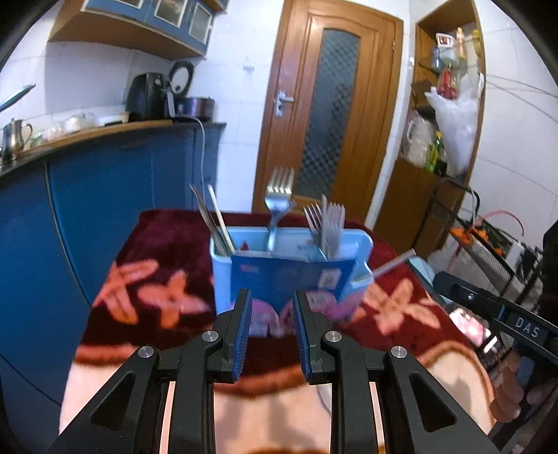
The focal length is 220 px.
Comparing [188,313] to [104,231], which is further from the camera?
[104,231]

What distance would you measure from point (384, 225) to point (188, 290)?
1289mm

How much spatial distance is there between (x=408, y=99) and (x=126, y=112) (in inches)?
64.93

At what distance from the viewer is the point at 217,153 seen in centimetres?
142.1

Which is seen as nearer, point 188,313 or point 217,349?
point 217,349

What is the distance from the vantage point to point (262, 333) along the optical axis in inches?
9.31

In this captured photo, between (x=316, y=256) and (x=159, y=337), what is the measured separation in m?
0.216

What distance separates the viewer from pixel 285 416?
0.156 m

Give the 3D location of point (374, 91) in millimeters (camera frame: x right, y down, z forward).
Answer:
(669, -988, 1078)

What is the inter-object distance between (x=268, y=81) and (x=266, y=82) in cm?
1.3

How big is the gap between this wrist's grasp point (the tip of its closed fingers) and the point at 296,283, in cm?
7.4

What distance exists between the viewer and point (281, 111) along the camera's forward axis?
4.054ft

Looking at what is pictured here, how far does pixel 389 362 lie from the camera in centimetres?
6.0

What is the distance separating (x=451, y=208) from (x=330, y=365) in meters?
0.785

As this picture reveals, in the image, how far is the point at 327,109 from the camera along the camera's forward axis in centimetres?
119.9

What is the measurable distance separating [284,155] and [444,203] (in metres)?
1.058

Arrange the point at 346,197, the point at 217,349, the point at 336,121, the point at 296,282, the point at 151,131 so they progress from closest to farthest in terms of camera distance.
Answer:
the point at 217,349
the point at 296,282
the point at 151,131
the point at 336,121
the point at 346,197

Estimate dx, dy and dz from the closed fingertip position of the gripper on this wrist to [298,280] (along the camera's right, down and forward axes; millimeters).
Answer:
(23, 5, 69)

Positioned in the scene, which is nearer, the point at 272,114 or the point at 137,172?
the point at 137,172

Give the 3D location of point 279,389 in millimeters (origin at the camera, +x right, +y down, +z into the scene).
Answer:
(6, 154, 182)

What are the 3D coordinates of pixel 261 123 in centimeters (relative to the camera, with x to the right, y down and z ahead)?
(-9.1, -78.3, 131.7)

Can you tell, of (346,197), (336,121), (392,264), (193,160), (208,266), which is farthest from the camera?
(346,197)

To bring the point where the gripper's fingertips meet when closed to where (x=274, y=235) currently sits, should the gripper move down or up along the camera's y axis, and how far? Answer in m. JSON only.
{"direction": "up", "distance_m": 0.038}

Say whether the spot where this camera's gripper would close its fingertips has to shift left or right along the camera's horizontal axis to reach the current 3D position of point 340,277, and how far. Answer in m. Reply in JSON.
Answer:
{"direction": "right", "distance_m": 0.068}

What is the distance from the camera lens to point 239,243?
0.245 metres

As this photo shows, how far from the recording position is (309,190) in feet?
4.920

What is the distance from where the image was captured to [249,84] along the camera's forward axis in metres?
1.177
